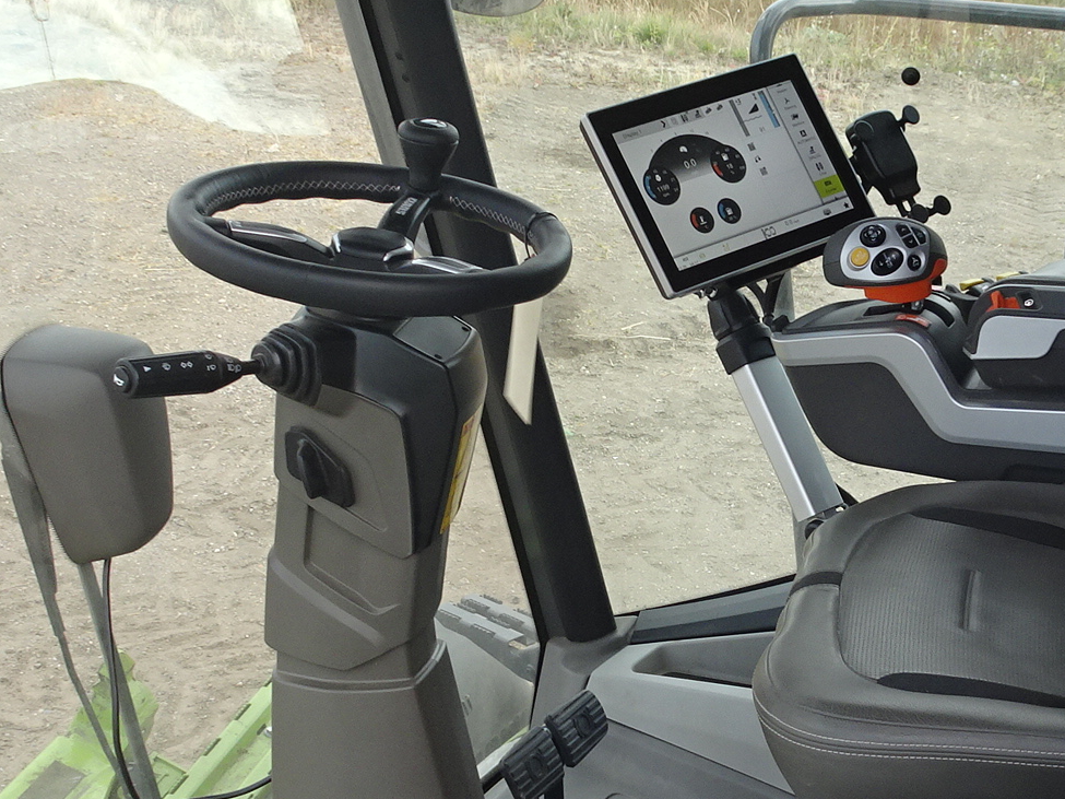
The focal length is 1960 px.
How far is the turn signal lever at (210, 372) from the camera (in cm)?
179.0
